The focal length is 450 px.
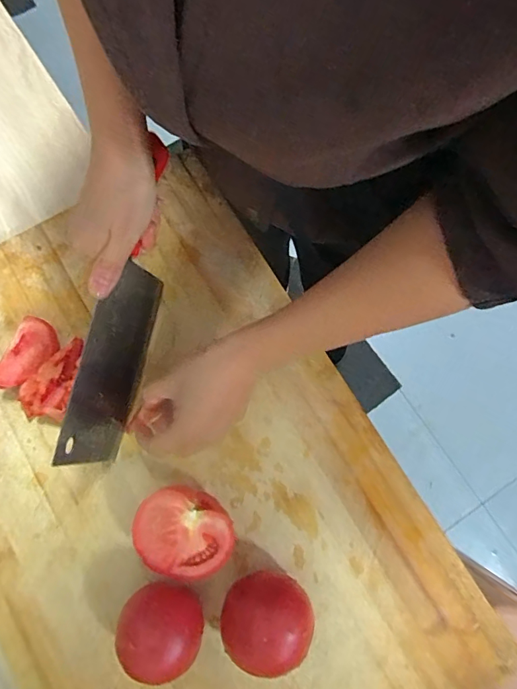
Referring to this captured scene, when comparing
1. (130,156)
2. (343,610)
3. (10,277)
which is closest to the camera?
(130,156)

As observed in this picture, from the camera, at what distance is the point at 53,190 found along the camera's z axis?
1.548 ft

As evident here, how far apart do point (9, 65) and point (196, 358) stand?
429 mm

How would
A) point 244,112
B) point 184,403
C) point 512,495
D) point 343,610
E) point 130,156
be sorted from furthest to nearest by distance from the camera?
point 512,495 → point 343,610 → point 184,403 → point 130,156 → point 244,112

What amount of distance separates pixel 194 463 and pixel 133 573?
0.101 meters

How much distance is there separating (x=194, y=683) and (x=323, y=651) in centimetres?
10.9

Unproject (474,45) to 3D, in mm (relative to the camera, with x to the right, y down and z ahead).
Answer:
(55, -76, 114)

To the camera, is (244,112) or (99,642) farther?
(99,642)

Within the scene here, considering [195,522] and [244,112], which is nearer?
[244,112]

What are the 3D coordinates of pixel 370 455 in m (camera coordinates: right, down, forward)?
(0.101, 0.100, 0.404)

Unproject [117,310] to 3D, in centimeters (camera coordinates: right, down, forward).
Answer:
(-11.2, -2.7, 35.7)

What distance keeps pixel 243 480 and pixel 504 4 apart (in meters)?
0.364

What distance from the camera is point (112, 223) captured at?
12.38 inches

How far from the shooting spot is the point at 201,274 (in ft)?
1.440

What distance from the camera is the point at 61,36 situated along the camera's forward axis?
136.7 centimetres

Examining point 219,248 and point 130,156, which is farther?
point 219,248

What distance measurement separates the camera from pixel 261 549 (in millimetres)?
388

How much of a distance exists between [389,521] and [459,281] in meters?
0.238

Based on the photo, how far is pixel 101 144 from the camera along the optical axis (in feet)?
1.014

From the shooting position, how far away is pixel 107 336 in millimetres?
353

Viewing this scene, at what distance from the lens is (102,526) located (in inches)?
15.37

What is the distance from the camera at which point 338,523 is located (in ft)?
1.284
